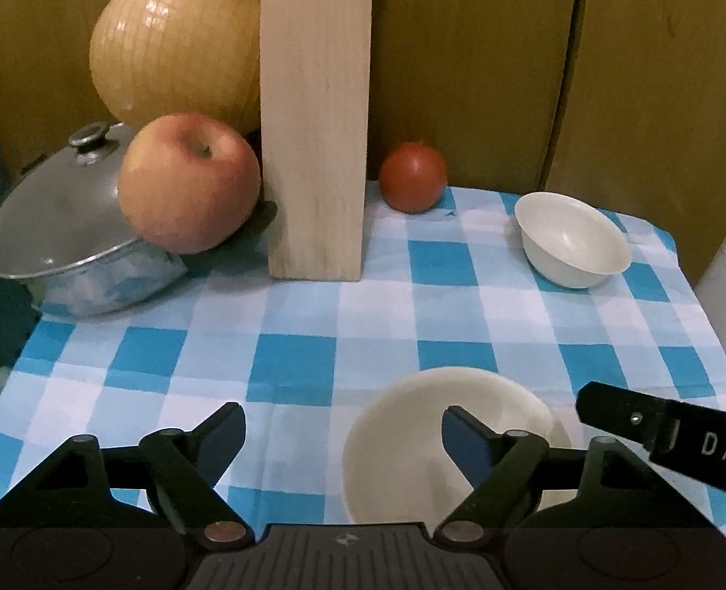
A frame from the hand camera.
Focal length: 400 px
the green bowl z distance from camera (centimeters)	not in frame
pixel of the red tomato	(412, 176)
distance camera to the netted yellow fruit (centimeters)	21.0
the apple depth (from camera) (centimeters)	17.0
